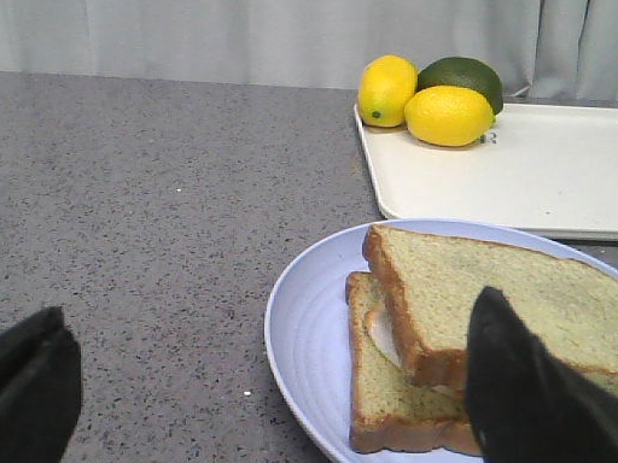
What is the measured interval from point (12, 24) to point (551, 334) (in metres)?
0.659

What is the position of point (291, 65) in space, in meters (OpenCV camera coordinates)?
(-0.021, -0.199, 0.709)

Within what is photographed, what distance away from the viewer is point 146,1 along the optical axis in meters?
0.659

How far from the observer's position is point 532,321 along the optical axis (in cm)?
27.6

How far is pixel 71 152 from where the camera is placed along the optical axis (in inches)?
20.65

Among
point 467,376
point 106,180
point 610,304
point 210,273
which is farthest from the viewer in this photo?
point 106,180

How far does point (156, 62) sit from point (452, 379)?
0.569 meters

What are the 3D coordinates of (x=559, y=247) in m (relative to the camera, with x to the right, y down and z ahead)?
(0.158, 0.010, 0.383)

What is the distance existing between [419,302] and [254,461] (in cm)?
10.4

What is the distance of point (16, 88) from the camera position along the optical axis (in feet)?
2.134

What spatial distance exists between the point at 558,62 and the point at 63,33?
1.901 ft

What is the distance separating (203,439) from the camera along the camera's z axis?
0.904ft

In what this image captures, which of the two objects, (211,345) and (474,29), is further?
(474,29)

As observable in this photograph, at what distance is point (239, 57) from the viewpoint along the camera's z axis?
699 millimetres

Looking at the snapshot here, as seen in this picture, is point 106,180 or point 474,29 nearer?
point 106,180

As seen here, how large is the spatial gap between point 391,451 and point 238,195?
0.855ft

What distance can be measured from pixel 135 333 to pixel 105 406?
0.053 metres

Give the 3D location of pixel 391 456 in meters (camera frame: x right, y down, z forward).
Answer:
(0.037, 0.101, 0.270)

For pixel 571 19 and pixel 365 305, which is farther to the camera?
pixel 571 19

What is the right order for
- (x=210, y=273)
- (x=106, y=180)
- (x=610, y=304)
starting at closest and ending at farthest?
(x=610, y=304)
(x=210, y=273)
(x=106, y=180)

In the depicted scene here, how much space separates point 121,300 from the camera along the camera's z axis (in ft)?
1.166

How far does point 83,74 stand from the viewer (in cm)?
70.0

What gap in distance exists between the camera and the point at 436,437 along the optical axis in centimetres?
26.9
